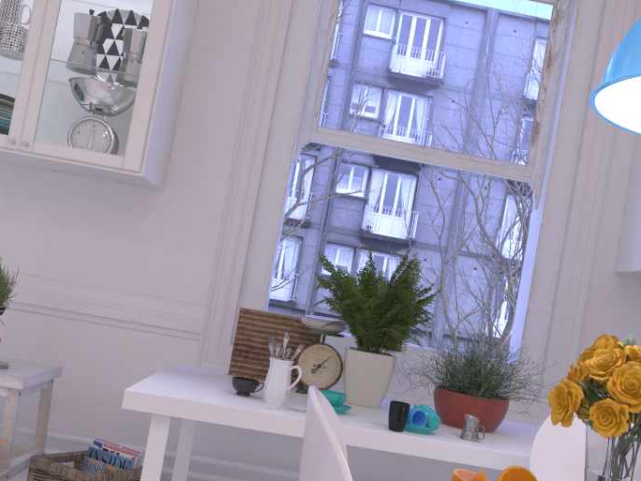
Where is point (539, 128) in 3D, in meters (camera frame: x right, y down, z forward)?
(0.91, -0.46, 3.41)

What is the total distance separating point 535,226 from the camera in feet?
11.0

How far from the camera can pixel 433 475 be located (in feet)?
10.4

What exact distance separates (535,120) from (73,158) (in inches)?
71.6

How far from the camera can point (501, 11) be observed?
345cm

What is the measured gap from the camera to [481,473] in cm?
126

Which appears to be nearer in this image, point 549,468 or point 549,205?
point 549,468

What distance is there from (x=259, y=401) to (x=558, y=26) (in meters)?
2.07

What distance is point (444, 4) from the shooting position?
11.3 ft

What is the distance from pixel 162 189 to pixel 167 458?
102cm

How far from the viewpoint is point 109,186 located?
10.6 feet

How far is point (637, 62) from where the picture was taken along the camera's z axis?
1410 millimetres

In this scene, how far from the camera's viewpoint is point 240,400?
7.62 ft

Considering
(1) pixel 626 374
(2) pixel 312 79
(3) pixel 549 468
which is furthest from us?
(2) pixel 312 79

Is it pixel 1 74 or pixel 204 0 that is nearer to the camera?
pixel 1 74

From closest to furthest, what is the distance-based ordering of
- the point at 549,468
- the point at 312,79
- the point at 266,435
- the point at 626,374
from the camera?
the point at 626,374, the point at 549,468, the point at 266,435, the point at 312,79

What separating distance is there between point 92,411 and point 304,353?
95 cm

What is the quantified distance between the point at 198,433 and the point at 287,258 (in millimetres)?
3444

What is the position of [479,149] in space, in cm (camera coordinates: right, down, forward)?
(66, -38, 341)

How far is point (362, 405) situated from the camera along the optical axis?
2.64 m

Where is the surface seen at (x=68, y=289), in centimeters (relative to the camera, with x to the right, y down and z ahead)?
(-95, 19, 321)

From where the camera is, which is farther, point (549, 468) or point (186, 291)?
point (186, 291)

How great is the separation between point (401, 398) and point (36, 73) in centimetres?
175
